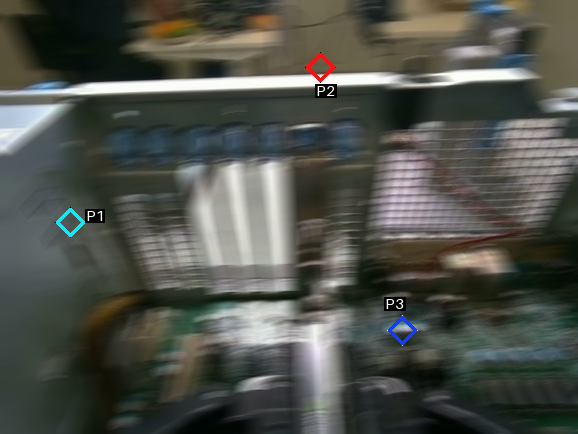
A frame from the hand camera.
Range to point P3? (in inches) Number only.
8.9

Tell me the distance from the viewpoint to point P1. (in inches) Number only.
6.9

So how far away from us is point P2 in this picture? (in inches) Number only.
90.1

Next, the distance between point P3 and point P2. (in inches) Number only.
91.6

